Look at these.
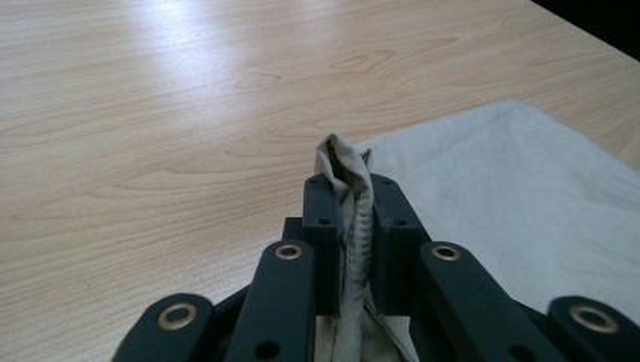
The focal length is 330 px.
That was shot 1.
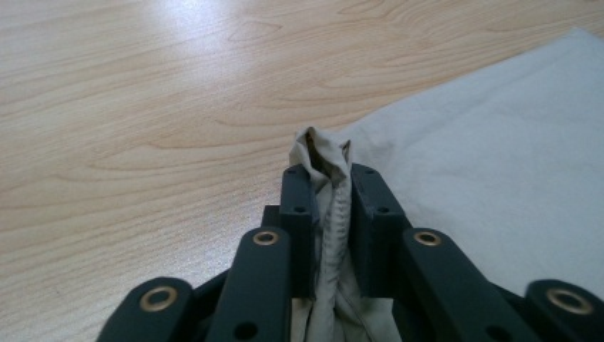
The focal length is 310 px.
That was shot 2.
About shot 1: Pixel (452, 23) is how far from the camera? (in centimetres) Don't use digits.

Thirty centimetres.

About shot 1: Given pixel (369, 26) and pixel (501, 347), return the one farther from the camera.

Pixel (369, 26).

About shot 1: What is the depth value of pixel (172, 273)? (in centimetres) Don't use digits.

Thirteen centimetres.

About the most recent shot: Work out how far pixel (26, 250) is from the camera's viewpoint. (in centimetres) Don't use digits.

Ten centimetres.

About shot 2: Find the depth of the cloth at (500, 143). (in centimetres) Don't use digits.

Twelve centimetres.

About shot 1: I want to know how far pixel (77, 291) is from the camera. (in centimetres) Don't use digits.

Twelve centimetres.

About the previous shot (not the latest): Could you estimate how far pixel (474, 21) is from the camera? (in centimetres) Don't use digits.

Thirty-one centimetres.

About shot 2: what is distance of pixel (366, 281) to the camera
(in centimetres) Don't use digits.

Eight centimetres.

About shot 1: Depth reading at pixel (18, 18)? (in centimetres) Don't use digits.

Twenty-two centimetres.

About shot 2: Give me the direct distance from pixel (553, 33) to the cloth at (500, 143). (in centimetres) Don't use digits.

Thirteen centimetres.

